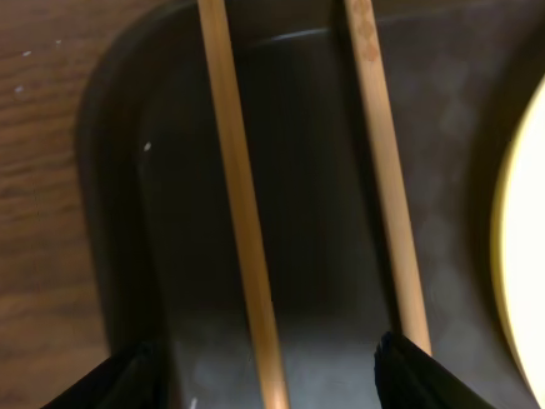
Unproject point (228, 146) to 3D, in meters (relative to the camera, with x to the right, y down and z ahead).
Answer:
(-0.013, -0.017, 0.120)

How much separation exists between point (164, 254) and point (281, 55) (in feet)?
0.248

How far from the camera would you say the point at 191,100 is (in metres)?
0.133

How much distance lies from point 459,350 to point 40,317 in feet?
0.441

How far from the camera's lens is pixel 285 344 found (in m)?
0.128

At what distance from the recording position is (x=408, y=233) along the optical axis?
0.400 ft

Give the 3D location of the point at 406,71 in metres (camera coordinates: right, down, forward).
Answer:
(0.045, -0.044, 0.136)

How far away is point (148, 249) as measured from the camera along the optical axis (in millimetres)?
129

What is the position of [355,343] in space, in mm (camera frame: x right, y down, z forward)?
(26, 44, 129)

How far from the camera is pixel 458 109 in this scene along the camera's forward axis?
0.135 metres

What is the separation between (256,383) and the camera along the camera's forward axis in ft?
0.416

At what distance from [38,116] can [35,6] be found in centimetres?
3.8

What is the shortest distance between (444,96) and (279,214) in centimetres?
6.8

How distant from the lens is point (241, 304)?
0.422 feet

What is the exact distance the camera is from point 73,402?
0.061 m

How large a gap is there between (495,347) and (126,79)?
14.6cm

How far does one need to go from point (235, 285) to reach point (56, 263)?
5.8 cm

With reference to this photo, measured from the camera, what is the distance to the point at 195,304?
0.421 feet
